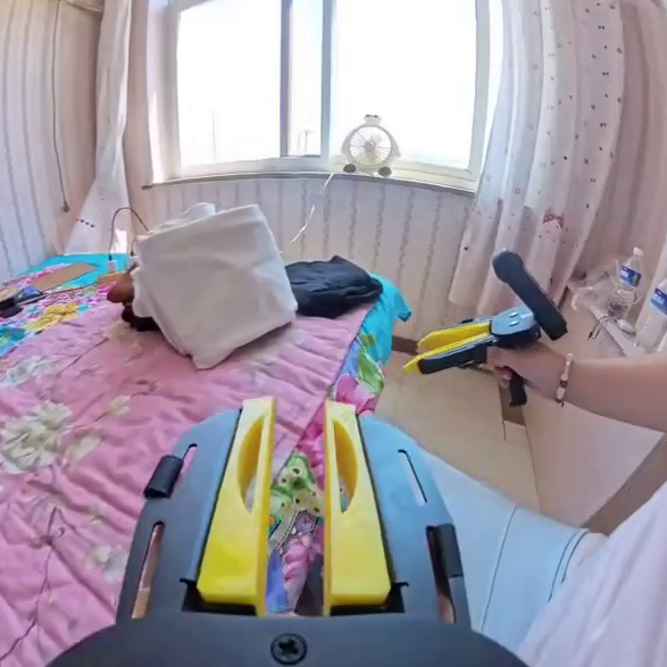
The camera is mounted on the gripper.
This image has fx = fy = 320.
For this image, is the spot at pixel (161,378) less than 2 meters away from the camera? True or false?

true

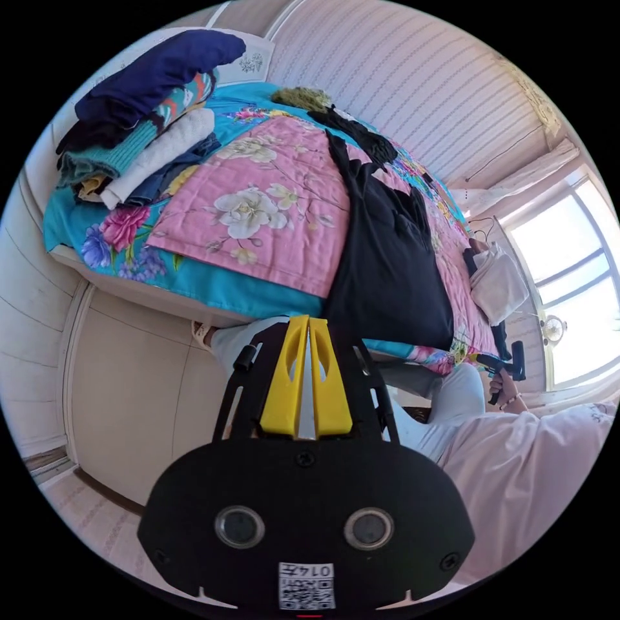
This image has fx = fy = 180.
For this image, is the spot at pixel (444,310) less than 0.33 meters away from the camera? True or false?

false

